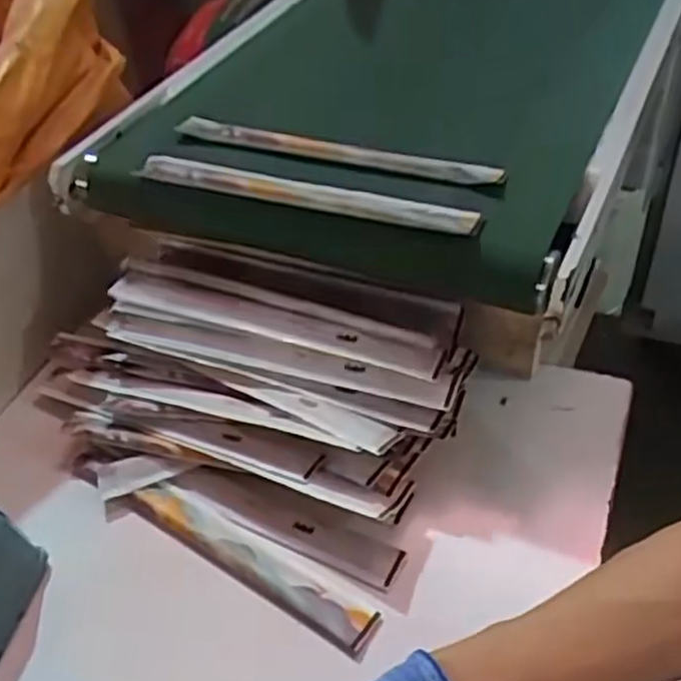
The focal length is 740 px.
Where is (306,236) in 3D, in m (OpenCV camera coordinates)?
(-0.025, -0.077, 0.561)

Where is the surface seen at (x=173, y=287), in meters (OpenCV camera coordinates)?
(-0.133, -0.041, 0.601)

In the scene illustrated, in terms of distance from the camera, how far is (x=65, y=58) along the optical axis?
696 mm

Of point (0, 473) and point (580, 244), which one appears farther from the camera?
point (0, 473)

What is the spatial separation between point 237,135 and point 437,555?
0.378 metres

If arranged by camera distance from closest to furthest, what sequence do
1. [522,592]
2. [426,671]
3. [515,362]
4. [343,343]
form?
[426,671], [522,592], [343,343], [515,362]

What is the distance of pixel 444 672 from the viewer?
0.341m

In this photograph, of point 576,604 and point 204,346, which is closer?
point 576,604

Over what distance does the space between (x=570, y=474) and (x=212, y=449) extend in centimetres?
27.1

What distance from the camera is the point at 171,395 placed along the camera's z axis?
23.16 inches

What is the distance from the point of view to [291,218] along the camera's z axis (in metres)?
0.557

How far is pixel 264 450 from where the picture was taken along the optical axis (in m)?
0.546

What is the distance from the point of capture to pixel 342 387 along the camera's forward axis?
53.9 cm

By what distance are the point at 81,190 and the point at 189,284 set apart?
0.151 meters

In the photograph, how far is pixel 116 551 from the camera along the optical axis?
0.540 metres

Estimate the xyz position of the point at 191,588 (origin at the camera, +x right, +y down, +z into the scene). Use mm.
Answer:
(-104, 175, 516)

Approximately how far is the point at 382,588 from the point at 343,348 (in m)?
0.172

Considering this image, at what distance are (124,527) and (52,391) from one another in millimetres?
162

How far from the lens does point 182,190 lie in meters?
0.590

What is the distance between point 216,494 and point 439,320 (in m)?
0.216

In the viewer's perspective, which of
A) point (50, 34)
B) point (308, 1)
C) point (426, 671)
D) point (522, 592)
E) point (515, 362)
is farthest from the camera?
point (308, 1)

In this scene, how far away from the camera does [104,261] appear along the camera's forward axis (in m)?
0.708

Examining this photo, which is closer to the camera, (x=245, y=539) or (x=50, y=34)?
(x=245, y=539)
